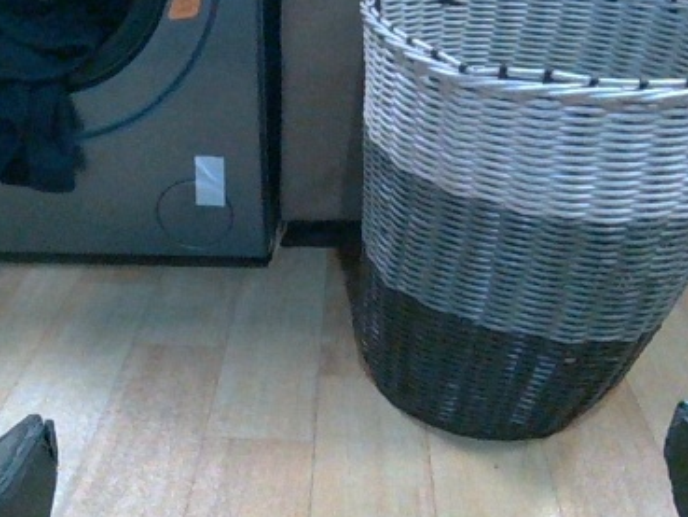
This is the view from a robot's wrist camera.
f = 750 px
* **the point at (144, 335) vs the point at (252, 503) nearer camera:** The point at (252, 503).
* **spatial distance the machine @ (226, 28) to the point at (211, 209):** 271 millimeters.
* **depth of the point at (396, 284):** 833 millimeters.
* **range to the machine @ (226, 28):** 949 millimeters.
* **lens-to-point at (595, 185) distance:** 687 millimeters.
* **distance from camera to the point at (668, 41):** 924 millimeters.
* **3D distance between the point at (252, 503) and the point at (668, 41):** 725 millimeters.
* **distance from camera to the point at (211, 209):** 1094 millimeters.
